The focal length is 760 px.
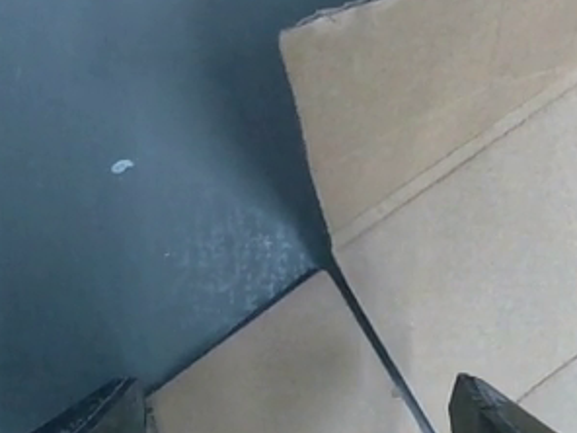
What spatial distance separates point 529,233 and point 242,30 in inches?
3.21

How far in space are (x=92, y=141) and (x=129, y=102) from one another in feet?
0.04

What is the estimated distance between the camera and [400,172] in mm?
169

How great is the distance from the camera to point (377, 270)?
173 millimetres

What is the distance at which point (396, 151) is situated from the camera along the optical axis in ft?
0.54

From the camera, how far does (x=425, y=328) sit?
0.578 ft

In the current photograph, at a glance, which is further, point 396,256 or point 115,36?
point 396,256

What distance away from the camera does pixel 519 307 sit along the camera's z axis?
0.18 m

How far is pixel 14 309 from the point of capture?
5.65 inches

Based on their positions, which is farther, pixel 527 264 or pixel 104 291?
pixel 527 264

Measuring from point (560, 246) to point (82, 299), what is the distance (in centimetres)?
11.3

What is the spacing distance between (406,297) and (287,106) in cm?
5.1

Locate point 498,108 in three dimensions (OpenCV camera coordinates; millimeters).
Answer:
(48, -24, 178)

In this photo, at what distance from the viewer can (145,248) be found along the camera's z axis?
15.4cm

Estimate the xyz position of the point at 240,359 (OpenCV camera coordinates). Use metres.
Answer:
(-0.010, 0.031, 0.161)

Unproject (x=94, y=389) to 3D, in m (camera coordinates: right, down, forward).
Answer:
(-0.039, 0.034, 0.149)

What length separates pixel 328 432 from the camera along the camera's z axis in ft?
0.55

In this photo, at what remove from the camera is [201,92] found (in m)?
0.16

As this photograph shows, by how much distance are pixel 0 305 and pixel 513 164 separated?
11.7cm

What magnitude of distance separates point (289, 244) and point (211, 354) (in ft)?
0.10

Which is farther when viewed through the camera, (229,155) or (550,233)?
(550,233)
